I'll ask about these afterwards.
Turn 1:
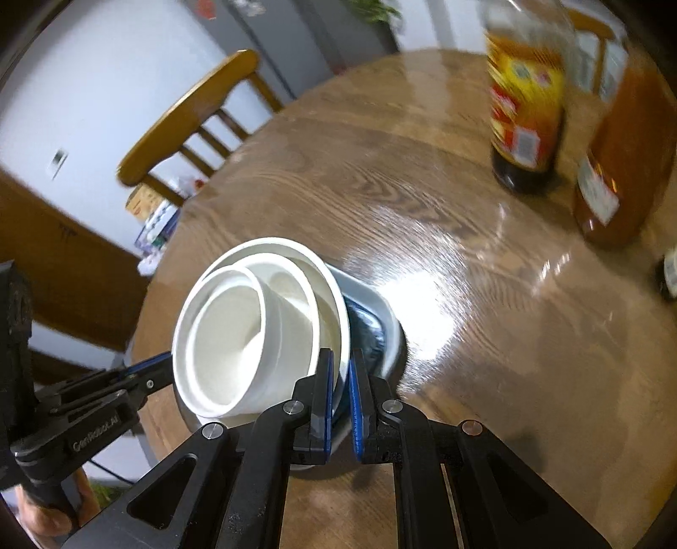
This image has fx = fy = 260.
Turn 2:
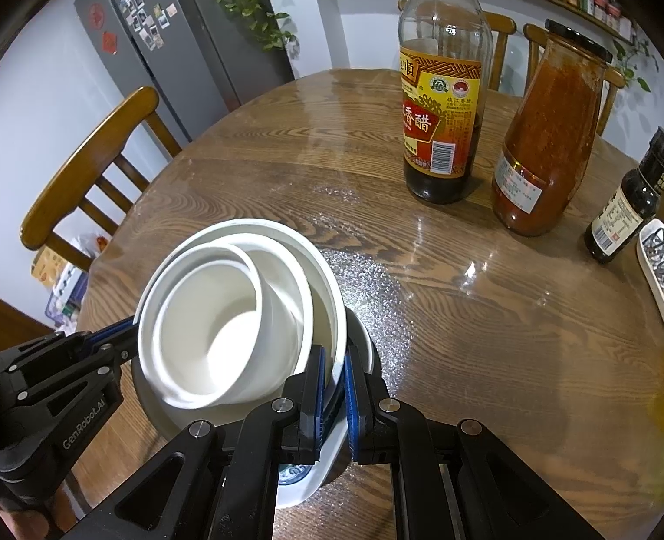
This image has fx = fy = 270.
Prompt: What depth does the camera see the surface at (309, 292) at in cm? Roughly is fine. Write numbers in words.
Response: Twelve centimetres.

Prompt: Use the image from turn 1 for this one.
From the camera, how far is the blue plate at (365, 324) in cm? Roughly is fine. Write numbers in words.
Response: Seventeen centimetres.

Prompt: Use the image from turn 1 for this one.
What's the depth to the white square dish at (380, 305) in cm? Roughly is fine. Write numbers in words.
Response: Seventeen centimetres.

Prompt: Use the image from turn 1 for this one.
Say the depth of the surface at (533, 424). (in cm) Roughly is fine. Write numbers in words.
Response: Eleven centimetres.

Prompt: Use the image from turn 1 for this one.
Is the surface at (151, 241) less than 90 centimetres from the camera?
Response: No.

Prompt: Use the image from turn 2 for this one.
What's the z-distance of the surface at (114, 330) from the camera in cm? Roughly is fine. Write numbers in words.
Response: Twelve centimetres.

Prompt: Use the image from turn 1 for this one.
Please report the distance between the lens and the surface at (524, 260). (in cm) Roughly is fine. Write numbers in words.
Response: Sixteen centimetres.

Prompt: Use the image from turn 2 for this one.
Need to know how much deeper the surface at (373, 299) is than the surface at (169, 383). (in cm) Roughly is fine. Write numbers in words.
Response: Eight centimetres.

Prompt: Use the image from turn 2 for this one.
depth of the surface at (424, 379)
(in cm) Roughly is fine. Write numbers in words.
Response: Sixteen centimetres.

